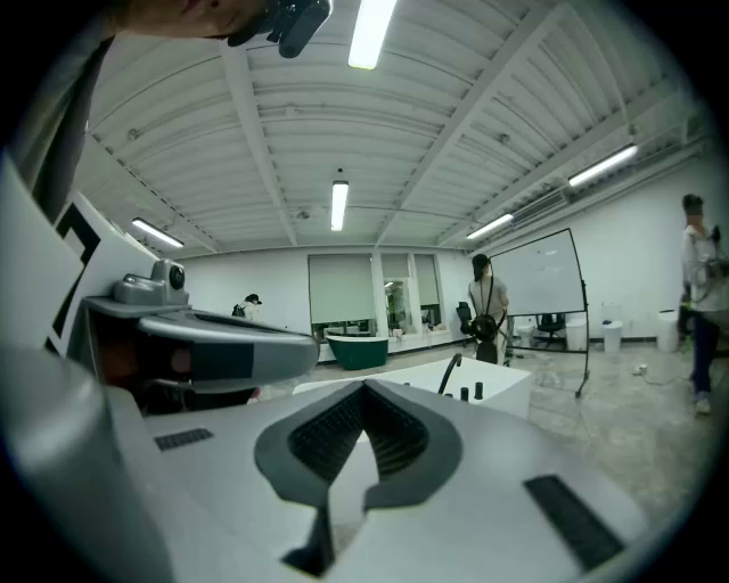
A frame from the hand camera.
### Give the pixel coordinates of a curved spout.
column 453, row 362

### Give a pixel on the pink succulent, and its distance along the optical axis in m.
Not in the image.

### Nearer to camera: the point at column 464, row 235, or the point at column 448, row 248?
The point at column 464, row 235.

